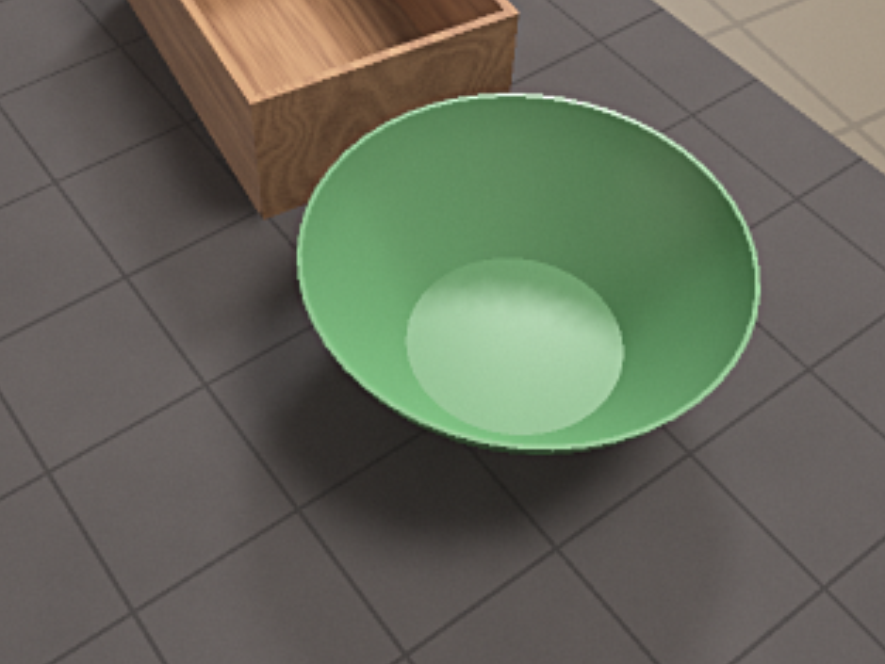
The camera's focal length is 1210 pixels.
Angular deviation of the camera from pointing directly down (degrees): 36 deg
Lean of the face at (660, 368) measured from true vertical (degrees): 38 deg
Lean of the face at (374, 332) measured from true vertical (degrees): 38 deg
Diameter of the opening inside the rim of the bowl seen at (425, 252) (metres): 0.11 meters
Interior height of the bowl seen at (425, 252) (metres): 0.04 meters
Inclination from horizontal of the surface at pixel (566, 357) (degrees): 0 deg
